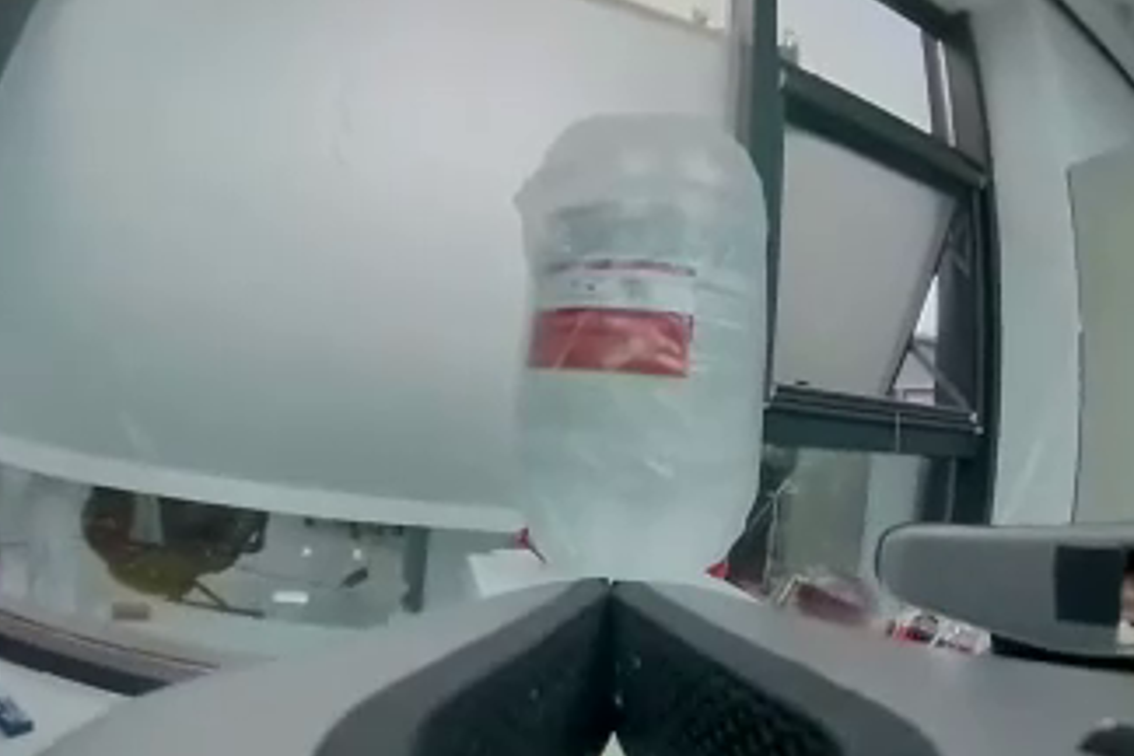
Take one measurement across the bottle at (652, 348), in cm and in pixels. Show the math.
Real size ≈ 22.5 cm
Endpoints: (526, 348), (764, 348)
Size in pixels = 764 - 526 = 238 px
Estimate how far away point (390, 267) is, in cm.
92.5
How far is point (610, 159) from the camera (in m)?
0.464
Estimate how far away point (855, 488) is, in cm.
135.0
